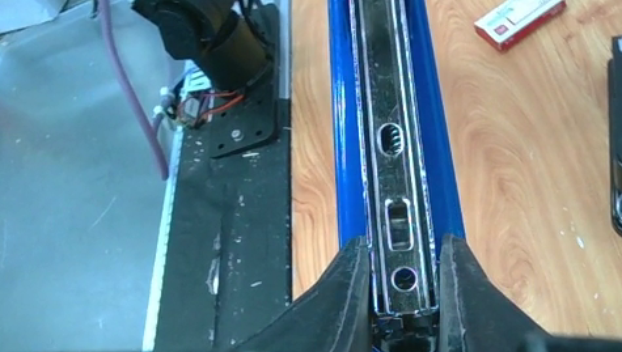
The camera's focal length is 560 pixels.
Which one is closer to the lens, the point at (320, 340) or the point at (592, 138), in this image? the point at (320, 340)
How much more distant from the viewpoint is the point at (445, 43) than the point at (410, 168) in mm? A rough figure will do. approximately 360 mm
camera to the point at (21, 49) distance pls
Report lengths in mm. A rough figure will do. approximately 886 mm
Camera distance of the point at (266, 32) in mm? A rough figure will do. approximately 606 mm
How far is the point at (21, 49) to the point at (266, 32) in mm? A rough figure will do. approximately 462 mm
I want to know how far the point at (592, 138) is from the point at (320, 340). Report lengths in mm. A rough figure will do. approximately 364 mm
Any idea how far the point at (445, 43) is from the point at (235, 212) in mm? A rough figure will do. approximately 240 mm
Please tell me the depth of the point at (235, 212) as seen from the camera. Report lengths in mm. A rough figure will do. approximately 503 mm
